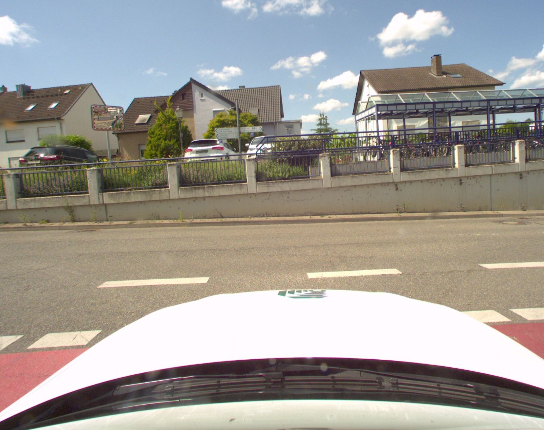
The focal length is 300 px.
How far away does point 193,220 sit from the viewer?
32.7 feet

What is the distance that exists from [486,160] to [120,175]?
13469 millimetres

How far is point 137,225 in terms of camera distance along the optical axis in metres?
9.91

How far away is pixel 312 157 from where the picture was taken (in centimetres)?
1073

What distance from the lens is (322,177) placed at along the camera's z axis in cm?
1010

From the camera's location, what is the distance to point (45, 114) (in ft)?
108

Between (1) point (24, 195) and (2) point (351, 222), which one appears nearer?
(2) point (351, 222)

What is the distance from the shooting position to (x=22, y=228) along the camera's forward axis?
10.0 m

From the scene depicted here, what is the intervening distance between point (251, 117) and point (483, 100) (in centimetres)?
1717

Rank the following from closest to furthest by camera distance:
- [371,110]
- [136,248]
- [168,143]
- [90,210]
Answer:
1. [136,248]
2. [90,210]
3. [371,110]
4. [168,143]

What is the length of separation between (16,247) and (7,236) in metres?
2.05

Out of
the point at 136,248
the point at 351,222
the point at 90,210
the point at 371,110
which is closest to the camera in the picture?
the point at 136,248

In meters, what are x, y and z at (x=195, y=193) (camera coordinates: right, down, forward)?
(-2.52, -0.75, 10.12)

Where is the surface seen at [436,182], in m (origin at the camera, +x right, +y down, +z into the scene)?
(6.12, -1.18, 10.43)

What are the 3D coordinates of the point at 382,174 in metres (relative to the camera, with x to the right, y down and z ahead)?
(3.97, -1.41, 10.15)

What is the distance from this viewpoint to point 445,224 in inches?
358

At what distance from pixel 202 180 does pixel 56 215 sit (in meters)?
4.79

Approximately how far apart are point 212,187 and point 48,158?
8.19 meters

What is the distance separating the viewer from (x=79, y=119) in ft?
113

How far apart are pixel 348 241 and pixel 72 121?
3721 cm

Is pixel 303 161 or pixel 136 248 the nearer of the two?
pixel 136 248

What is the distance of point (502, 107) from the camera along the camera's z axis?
13.3m

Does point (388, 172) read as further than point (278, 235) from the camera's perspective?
Yes
